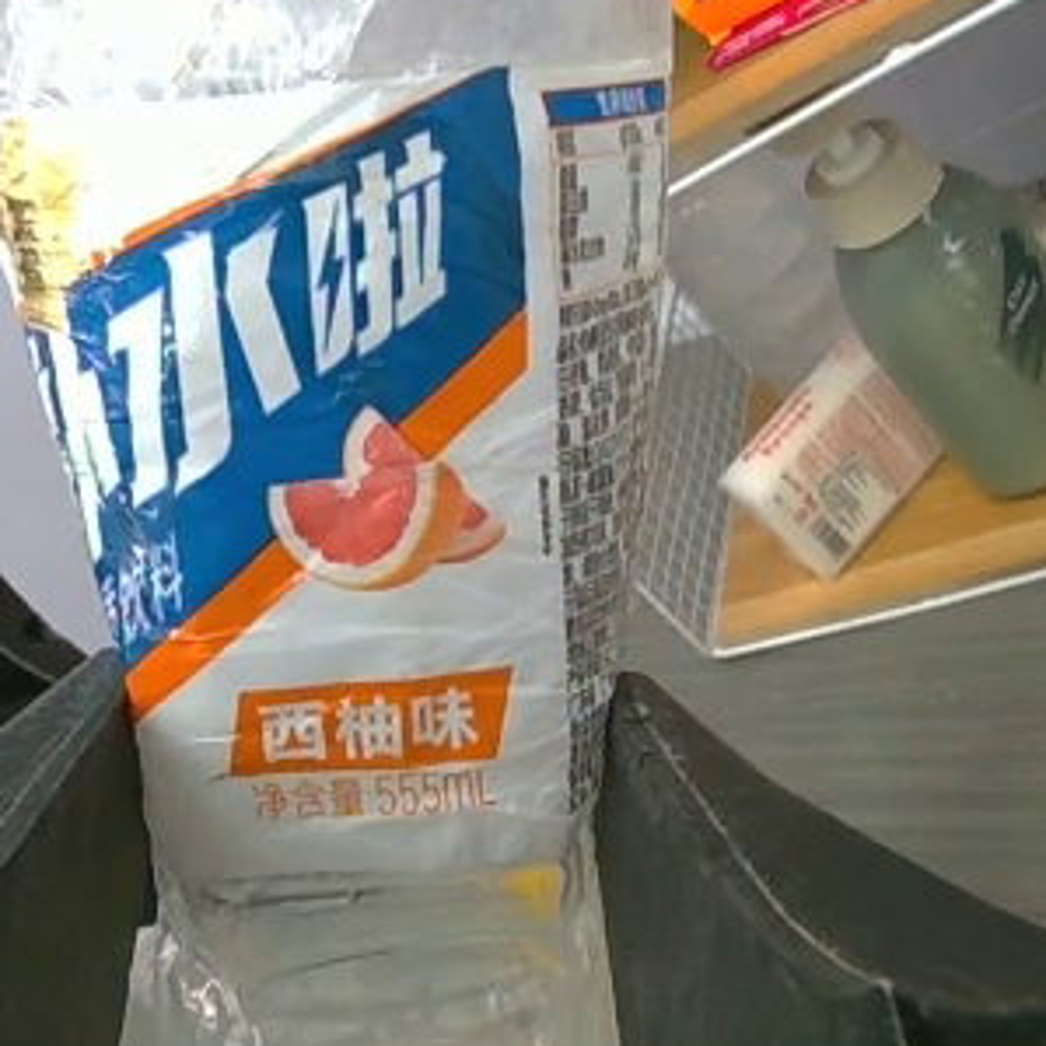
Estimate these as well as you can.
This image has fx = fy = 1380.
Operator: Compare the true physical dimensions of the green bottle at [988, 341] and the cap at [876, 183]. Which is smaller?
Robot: The cap
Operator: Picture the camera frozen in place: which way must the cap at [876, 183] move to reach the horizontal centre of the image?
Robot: Left
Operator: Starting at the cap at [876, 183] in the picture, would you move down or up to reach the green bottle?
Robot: Down
